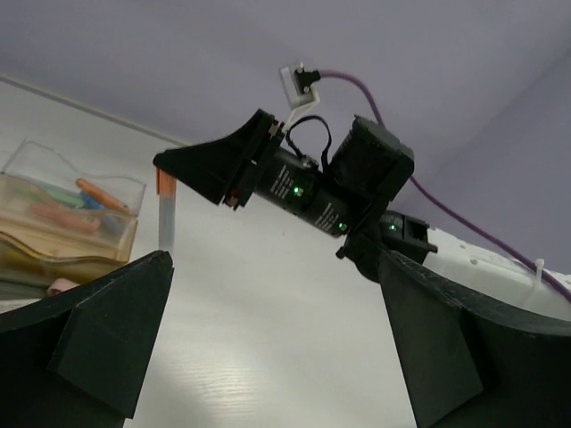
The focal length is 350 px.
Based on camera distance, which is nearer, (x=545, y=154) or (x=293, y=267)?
(x=293, y=267)

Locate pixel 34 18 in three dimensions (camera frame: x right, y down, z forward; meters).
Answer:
(-0.418, -0.331, 0.571)

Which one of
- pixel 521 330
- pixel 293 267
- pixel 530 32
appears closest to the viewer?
pixel 521 330

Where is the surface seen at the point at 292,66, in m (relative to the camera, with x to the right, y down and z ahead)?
(0.004, -0.144, 0.327)

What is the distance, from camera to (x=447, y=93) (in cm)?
87.9

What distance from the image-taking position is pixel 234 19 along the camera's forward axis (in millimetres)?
643

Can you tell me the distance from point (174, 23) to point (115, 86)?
0.17 m

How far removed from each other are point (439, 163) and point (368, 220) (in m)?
0.84

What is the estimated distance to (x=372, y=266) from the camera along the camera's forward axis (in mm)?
342

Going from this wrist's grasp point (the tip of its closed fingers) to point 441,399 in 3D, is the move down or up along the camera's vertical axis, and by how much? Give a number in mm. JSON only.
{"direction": "down", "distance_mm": 32}

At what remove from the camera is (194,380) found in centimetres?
43.7

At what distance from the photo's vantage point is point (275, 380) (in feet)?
1.65

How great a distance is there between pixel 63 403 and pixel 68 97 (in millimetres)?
752

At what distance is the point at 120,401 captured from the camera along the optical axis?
0.11m

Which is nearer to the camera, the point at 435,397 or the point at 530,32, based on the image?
the point at 435,397

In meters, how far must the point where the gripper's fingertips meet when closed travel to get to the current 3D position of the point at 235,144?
0.20

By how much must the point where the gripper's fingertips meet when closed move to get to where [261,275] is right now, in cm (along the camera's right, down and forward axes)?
(-4.1, 8.5, 48.3)

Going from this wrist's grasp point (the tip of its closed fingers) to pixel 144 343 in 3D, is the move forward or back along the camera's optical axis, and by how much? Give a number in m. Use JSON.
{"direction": "back", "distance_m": 0.026}

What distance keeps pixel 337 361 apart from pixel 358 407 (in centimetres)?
7.6

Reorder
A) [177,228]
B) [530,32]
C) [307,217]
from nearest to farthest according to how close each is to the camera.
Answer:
[307,217], [177,228], [530,32]

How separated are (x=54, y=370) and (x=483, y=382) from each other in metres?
0.09

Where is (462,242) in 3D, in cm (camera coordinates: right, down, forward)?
(18.4, 2.5, 36.6)

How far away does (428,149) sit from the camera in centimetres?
100.8

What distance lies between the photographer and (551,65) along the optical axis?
0.88 meters

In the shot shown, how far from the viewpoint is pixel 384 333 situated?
0.72 m

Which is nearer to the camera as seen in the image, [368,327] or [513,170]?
[368,327]

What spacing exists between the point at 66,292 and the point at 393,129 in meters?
0.93
